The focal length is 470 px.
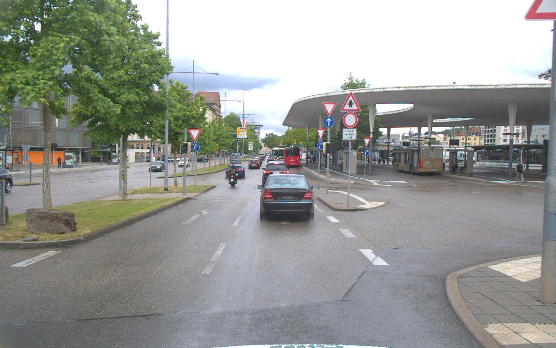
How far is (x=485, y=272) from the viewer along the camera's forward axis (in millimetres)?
7200

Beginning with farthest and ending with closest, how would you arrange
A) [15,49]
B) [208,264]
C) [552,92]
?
[552,92], [15,49], [208,264]

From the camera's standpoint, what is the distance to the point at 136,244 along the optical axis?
386 inches

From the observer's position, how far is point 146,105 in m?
19.6

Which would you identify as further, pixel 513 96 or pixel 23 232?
pixel 513 96

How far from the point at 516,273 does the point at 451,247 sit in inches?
95.8

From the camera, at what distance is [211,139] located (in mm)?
68685

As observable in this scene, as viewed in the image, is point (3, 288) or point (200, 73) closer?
point (3, 288)

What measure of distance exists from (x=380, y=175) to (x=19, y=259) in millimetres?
41187

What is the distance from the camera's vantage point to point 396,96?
1729 inches

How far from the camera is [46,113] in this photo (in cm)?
1263

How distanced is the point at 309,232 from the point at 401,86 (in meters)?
33.3

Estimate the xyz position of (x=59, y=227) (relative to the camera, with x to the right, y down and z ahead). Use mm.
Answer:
(-4873, 1175, 10230)

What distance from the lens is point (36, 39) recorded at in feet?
35.3

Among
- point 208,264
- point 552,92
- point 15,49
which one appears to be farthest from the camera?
point 552,92

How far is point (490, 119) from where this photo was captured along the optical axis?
6728 cm

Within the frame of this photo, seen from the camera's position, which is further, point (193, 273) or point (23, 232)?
point (23, 232)

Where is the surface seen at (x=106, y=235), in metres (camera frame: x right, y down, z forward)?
(-4.26, 1.46, 11.28)

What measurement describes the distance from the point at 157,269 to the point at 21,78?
5940 millimetres

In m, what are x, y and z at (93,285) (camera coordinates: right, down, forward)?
(-2.60, 1.49, 6.41)

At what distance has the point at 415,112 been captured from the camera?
2427 inches

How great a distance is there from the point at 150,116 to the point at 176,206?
3.85 meters

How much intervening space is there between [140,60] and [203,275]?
13.2 meters
